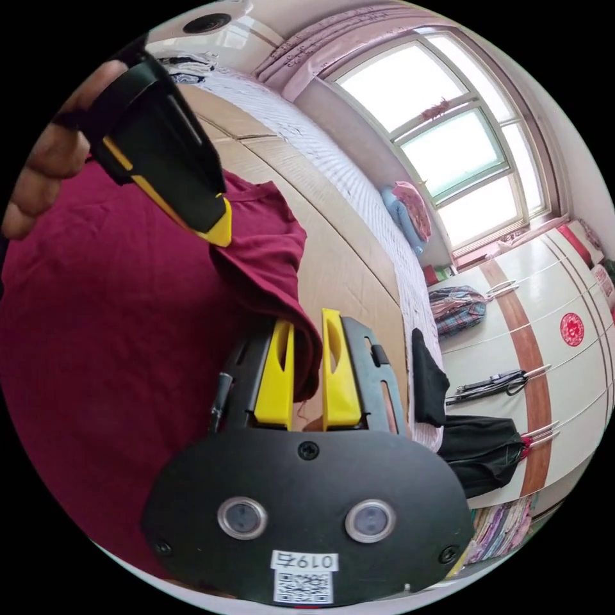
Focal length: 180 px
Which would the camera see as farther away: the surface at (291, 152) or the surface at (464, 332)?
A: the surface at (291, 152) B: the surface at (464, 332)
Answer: B
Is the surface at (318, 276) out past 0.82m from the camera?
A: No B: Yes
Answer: A
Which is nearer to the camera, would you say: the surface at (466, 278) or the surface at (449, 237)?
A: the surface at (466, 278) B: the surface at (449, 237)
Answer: A
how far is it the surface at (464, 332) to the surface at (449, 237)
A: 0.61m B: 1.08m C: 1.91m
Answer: C
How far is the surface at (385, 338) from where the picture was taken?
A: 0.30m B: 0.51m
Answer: B
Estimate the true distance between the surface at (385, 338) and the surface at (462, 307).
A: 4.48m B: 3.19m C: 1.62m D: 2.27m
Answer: D
